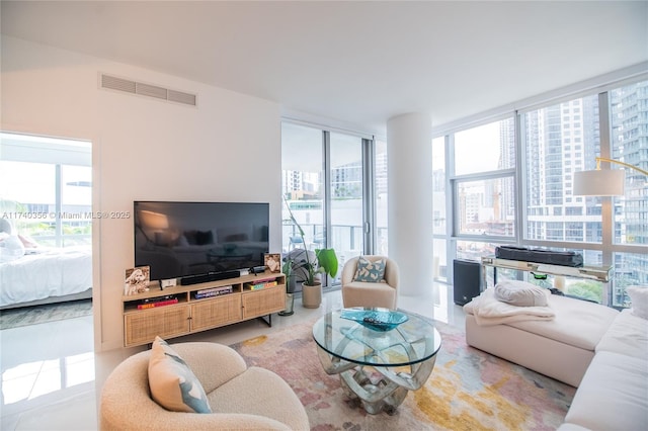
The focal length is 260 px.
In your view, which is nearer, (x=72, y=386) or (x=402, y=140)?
(x=72, y=386)

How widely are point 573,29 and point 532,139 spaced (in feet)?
5.82

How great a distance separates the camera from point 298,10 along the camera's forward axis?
79.3 inches

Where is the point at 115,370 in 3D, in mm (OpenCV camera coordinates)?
(-850, 635, 1066)

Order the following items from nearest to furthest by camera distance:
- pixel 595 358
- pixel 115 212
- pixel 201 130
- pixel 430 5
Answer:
pixel 595 358, pixel 430 5, pixel 115 212, pixel 201 130

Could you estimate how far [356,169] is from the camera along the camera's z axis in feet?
16.2

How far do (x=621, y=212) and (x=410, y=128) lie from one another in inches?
107

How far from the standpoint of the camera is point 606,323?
6.89 feet

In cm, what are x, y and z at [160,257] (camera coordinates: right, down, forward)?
(-162, 42, 259)

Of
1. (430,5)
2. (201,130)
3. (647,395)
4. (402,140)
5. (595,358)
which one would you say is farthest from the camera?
(402,140)

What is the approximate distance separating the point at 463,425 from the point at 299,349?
1.44m

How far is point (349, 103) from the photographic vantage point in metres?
3.74

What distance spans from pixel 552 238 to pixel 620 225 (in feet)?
2.13

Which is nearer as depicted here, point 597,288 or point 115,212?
point 115,212

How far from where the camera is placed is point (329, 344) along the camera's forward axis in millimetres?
1871

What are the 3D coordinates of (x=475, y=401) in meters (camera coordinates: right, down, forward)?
(1.04, 1.28, 1.80)

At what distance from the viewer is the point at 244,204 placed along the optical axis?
3.11 meters

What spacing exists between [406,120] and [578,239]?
9.11 ft

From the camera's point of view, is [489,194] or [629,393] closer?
[629,393]

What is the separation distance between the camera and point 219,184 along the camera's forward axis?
3230mm

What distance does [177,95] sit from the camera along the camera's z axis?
2967 millimetres

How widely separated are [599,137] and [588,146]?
14cm

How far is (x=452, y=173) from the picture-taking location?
4746 mm
